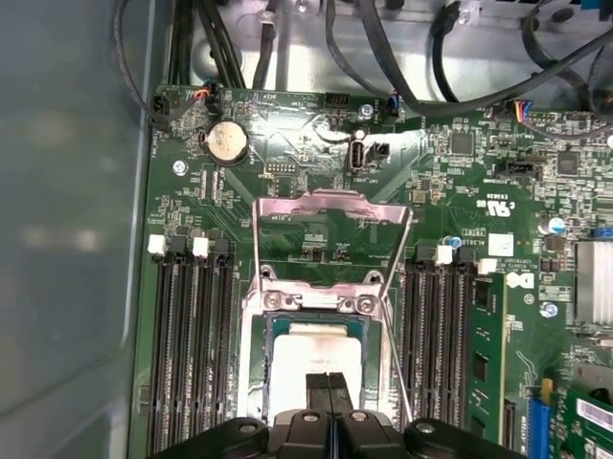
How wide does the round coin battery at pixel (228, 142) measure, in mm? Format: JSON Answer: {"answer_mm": 21}
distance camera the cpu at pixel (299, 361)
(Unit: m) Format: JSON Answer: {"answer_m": 0.183}
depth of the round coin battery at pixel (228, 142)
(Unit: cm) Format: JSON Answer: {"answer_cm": 19.0}
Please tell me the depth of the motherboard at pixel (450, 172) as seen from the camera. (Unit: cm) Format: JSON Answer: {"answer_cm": 19.9}
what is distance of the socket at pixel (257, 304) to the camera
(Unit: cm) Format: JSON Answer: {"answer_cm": 19.0}
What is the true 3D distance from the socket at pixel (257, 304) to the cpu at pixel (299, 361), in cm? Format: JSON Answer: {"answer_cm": 3.5}
